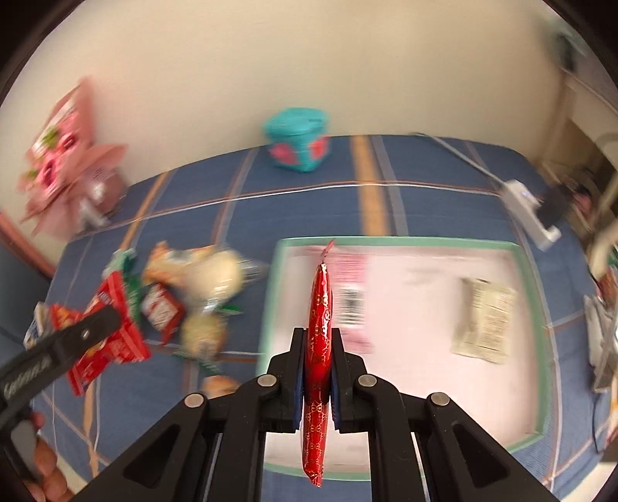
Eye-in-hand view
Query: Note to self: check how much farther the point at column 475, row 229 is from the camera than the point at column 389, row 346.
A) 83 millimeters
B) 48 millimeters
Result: B
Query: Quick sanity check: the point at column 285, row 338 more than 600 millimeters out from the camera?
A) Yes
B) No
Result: B
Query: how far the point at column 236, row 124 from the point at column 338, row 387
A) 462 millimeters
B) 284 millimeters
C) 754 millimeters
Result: A
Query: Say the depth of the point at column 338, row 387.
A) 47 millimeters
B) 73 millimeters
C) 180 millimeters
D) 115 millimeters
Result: B
